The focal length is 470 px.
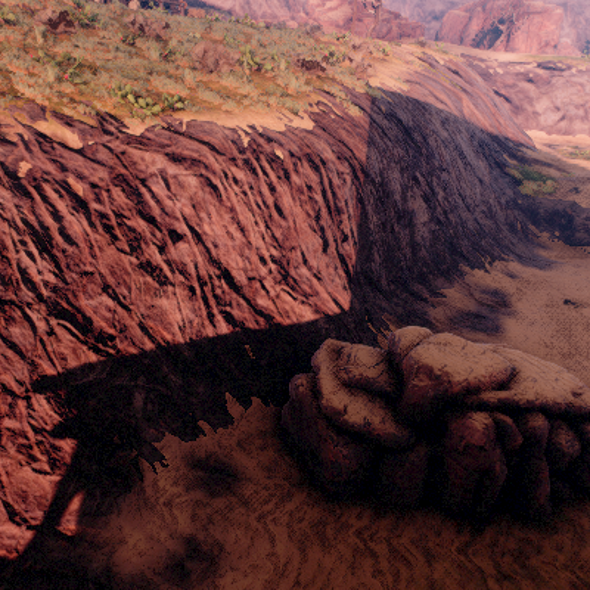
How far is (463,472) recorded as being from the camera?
6.53m

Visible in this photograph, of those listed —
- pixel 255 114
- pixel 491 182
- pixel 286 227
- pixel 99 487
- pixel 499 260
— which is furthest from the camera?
pixel 491 182

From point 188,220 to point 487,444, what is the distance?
628 centimetres

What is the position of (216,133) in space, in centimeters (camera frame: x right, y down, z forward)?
(-164, -332, 993)

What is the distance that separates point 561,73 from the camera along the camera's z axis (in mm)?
37225

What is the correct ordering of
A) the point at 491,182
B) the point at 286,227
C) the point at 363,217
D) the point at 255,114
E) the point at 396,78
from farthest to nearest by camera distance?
the point at 491,182 → the point at 396,78 → the point at 363,217 → the point at 255,114 → the point at 286,227

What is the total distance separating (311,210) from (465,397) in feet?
18.2

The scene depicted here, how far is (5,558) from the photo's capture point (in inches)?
222

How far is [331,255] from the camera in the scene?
11007mm

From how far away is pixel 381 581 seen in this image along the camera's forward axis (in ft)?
19.4

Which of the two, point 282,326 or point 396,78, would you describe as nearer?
point 282,326

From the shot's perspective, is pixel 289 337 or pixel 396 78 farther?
pixel 396 78

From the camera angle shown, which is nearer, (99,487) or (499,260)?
(99,487)

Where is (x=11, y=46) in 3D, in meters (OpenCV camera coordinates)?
(-6.61, -5.76, 11.23)

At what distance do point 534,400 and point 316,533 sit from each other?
12.1ft

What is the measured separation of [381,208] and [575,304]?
21.8 feet

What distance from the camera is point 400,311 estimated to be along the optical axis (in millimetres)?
12073

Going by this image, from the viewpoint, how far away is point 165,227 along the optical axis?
28.3ft

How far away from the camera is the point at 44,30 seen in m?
11.8

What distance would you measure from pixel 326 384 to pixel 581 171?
70.6ft

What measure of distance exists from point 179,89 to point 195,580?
10105 mm

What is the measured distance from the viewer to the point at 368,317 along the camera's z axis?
11380mm

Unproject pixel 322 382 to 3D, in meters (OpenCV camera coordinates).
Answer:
(0.41, 1.36, 7.18)
